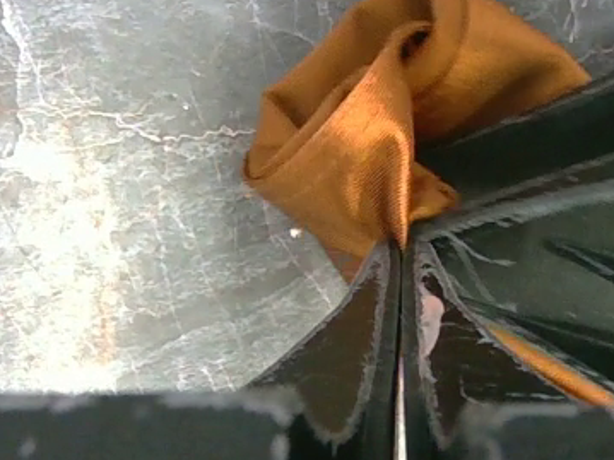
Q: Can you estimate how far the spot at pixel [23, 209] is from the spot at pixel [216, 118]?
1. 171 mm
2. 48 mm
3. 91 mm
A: 2. 48 mm
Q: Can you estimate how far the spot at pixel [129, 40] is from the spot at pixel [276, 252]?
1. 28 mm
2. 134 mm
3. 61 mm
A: 3. 61 mm
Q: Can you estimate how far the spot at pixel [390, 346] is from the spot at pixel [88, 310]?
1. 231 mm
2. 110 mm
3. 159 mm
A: 2. 110 mm
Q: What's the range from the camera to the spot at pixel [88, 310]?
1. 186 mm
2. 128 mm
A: 1. 186 mm
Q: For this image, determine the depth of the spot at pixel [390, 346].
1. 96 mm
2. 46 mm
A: 1. 96 mm
